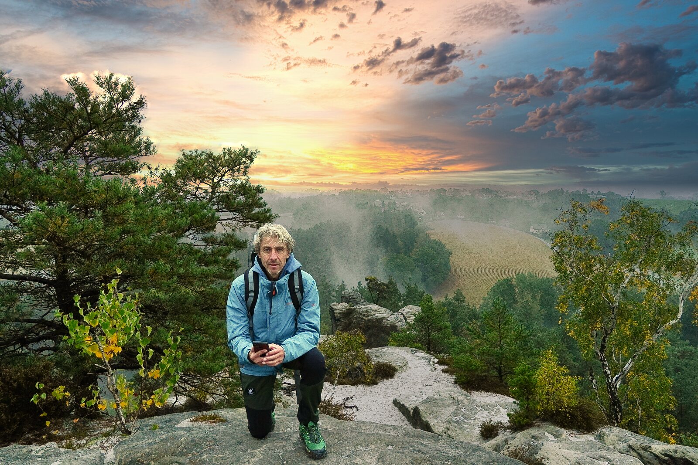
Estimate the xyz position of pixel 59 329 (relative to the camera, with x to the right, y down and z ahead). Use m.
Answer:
(-7.27, 2.43, 8.35)

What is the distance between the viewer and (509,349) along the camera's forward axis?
14352mm

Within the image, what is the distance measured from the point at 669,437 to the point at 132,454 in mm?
21698

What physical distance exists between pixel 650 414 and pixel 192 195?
22984mm

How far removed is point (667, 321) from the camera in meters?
12.7

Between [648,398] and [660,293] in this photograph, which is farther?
[648,398]

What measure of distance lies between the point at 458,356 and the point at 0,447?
48.1 ft

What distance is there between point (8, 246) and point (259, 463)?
6.65 metres

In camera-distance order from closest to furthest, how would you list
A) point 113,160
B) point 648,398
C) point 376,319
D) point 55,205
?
point 55,205, point 113,160, point 648,398, point 376,319

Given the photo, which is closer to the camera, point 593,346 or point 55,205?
point 55,205

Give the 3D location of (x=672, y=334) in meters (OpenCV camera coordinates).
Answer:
(41.16, 12.97, 42.22)

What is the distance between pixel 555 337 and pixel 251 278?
45787mm

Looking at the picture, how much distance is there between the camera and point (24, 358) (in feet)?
23.8

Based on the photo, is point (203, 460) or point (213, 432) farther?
point (213, 432)

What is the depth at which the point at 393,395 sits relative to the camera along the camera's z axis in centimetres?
1579

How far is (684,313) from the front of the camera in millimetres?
54531

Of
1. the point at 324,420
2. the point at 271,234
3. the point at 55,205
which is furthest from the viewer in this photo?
the point at 55,205

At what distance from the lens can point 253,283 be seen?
355cm

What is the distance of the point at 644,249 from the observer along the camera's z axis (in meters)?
13.4

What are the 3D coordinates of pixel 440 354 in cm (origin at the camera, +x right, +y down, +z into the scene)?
(658, 880, 2392)

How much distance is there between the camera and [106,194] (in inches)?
274

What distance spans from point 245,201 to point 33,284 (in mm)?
6139

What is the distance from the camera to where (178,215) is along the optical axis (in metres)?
9.45
